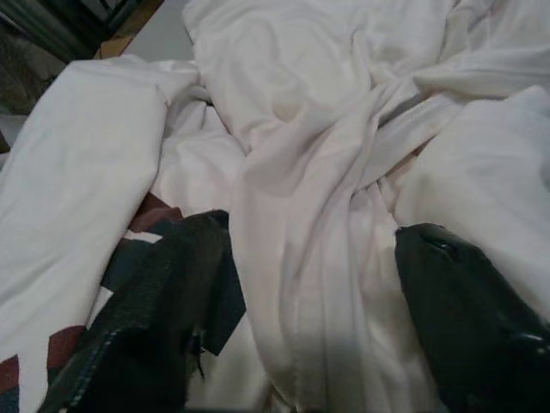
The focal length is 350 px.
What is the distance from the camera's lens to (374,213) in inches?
4.91

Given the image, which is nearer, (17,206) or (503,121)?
(503,121)

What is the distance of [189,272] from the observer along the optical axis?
7.7 cm

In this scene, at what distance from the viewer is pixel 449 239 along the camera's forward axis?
84 millimetres

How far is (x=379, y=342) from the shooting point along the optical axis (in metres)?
0.090

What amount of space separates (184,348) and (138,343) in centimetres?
1.3

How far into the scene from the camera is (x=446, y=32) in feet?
0.589

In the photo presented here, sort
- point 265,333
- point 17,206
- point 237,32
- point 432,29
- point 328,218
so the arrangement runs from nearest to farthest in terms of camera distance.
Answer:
point 265,333 → point 328,218 → point 17,206 → point 432,29 → point 237,32

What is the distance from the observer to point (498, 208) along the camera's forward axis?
9.9 centimetres

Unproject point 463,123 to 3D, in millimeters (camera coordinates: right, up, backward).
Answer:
(68, 30, -127)

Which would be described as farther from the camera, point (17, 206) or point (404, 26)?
point (404, 26)

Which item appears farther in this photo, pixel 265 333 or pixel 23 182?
pixel 23 182

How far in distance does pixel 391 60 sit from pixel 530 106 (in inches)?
3.69

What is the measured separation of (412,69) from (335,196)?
11.2 centimetres

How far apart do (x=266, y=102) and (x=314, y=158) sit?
8.5 cm

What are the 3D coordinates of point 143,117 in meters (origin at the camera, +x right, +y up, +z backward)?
(-0.068, 0.046, -0.179)

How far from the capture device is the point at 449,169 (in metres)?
0.116

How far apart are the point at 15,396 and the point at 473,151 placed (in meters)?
0.153

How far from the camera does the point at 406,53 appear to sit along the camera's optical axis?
0.634 feet

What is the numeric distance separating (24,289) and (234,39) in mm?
241

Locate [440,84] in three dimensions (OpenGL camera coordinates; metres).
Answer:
(0.074, 0.055, -0.157)

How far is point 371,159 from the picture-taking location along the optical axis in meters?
0.143

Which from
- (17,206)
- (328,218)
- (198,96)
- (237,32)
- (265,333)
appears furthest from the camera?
(237,32)
